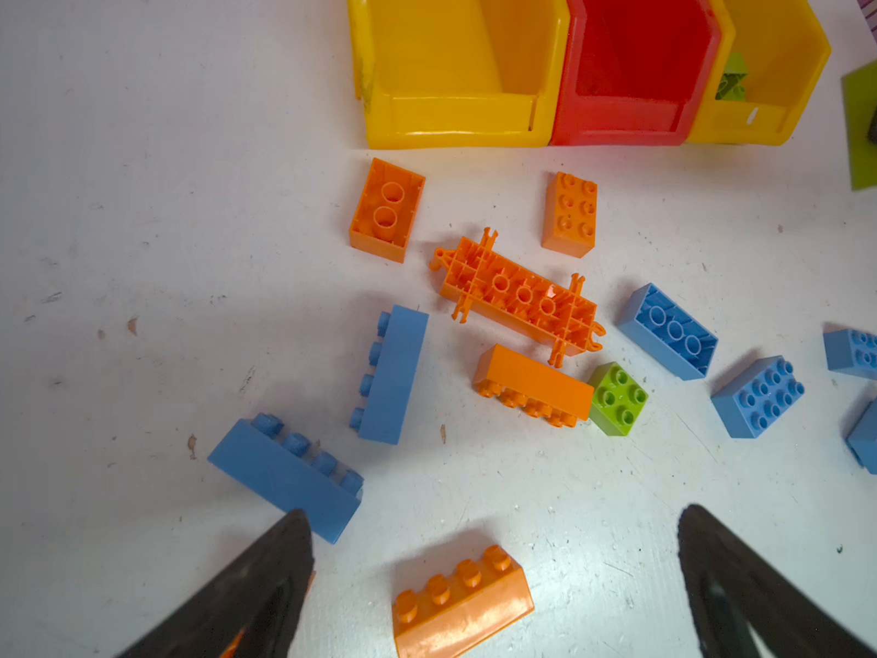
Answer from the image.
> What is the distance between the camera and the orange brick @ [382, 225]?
Approximately 223mm
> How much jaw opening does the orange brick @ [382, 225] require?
Approximately 33mm
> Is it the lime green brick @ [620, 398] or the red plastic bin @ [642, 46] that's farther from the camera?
The red plastic bin
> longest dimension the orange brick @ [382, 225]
Approximately 51mm
